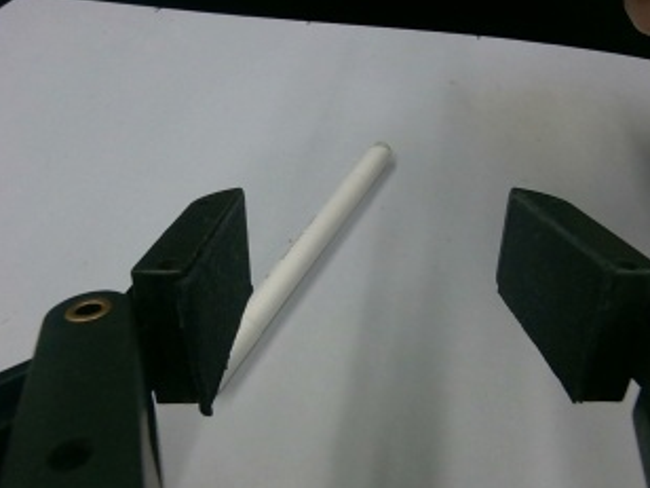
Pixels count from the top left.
Input: Depth of the spot at <89, 74> from the viewer?
Output: Relative to the camera, the spot at <89, 74> sits at a depth of 30.9 cm.
Input: From the spot at <340, 400>, how far is the spot at <366, 286>?
Output: Between the spot at <340, 400> and the spot at <366, 286>, the distance is 5.0 cm.
Input: How much farther into the scene does the spot at <351, 176> lie than the spot at <355, 377>?
Output: Taking the spot at <355, 377> as the reference, the spot at <351, 176> is farther away by 5.3 cm.
